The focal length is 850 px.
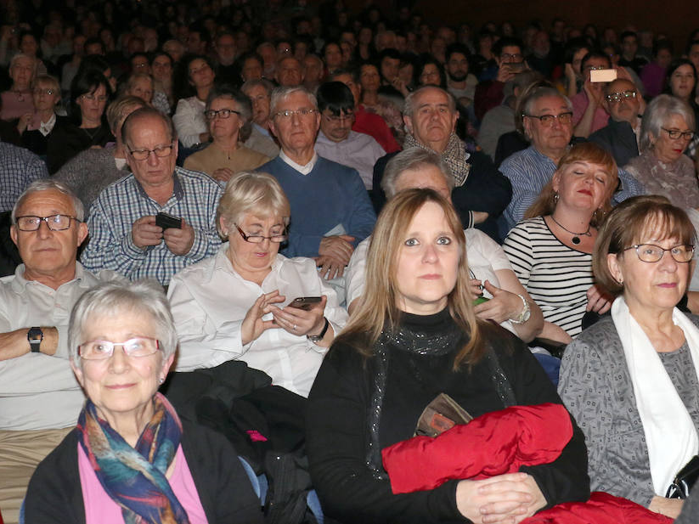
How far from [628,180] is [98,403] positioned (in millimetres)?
3295

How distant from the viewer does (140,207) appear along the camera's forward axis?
362cm

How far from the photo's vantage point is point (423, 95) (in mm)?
4318

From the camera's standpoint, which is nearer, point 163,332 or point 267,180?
point 163,332

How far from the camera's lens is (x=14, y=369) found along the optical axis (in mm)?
2597

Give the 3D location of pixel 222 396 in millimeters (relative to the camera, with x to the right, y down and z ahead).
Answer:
(-385, 405, 2563)

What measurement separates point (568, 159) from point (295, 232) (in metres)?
1.28

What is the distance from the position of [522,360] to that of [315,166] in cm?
207

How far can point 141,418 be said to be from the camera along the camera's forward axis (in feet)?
6.73

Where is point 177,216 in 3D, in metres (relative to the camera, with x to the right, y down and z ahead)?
(-0.73, -0.19, 3.60)

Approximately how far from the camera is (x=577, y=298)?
11.4 feet

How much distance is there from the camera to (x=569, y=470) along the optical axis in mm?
2095

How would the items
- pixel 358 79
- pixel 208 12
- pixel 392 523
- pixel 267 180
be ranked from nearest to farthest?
pixel 392 523
pixel 267 180
pixel 358 79
pixel 208 12

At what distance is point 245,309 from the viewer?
298 cm

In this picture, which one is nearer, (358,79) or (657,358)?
(657,358)

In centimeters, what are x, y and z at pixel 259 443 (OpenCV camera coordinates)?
(-26, 52, 243)

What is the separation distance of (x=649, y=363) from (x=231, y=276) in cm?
144

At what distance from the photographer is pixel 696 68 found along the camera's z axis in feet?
27.4

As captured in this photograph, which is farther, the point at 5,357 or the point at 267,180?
the point at 267,180

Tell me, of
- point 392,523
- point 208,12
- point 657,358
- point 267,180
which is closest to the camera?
point 392,523

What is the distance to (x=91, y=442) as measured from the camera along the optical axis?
196 cm

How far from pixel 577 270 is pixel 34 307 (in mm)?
2082

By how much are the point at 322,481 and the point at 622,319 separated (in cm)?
104
